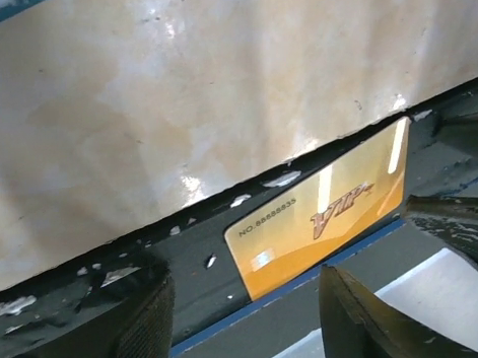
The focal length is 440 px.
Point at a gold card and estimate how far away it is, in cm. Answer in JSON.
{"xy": [291, 232], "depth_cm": 17.5}
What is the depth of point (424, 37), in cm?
14.9
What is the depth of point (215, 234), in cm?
15.2
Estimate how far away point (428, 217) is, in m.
0.17
